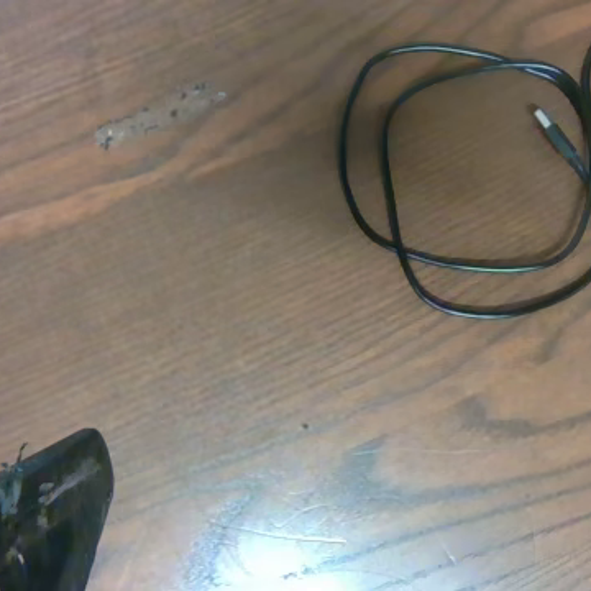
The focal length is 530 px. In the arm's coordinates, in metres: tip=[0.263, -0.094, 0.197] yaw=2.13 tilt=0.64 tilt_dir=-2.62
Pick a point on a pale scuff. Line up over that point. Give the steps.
Pale scuff: pixel (151, 112)
Going straight down, the gripper lands at: (359, 434)
Gap right in the picture ≈ -0.127 m
Gap up in the picture ≈ 0.189 m
Picture right, in the arm's axes = (cos(yaw), sin(yaw)) = (cos(2.13), sin(2.13)) = (-0.531, 0.848)
Picture up, in the arm's axes = (-sin(yaw), cos(yaw)) = (-0.848, -0.531)
Move = gap right × picture right + gap up × picture up = -0.127 × (-0.531, 0.848) + 0.189 × (-0.848, -0.531) = (-0.093, -0.208) m
Goal = tip + move = (0.263, -0.094) + (-0.093, -0.208) = (0.170, -0.302) m
Length of the move = √((-0.093)² + (-0.208)²) = 0.228 m
Lined up before moving (within 0.02 m)? 0.228 ≥ 0.02, so no
